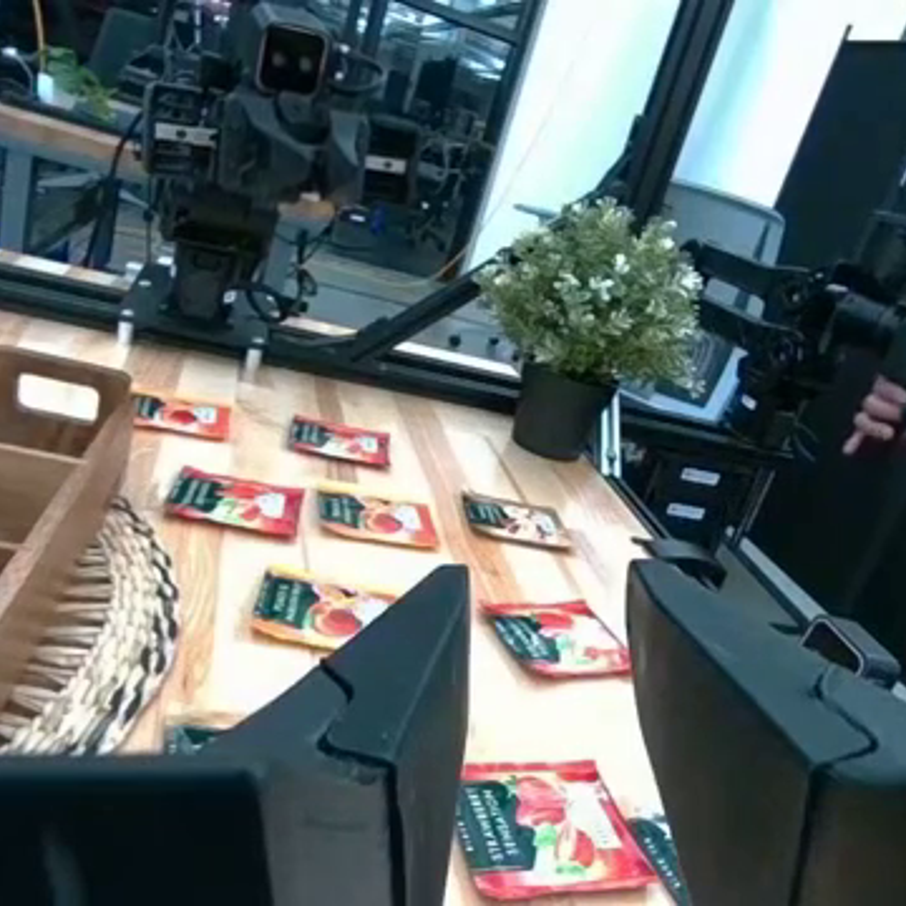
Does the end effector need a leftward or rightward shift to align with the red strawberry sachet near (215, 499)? left
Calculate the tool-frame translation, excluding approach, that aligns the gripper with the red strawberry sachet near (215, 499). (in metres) 0.167 left, 0.129 down
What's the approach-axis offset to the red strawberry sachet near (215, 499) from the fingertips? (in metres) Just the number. 0.343
